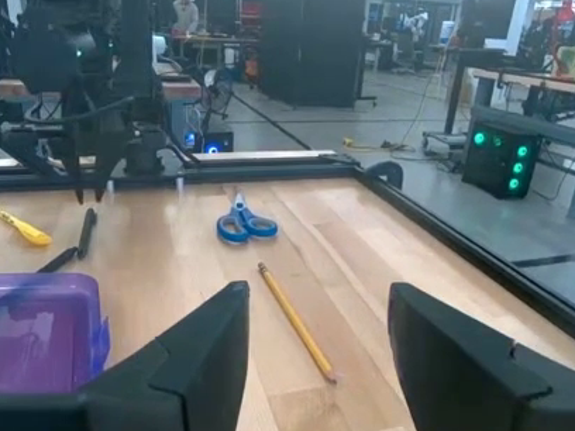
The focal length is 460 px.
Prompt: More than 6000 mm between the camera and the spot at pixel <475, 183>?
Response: Nope.

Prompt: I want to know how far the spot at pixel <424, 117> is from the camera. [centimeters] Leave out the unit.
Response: 410.5

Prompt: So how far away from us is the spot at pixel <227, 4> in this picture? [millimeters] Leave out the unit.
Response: 3899

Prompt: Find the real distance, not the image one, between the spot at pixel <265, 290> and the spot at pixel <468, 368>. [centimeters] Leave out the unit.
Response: 38.4

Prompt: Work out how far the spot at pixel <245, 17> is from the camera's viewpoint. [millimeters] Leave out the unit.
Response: 3967

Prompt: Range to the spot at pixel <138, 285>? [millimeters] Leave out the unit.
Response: 441

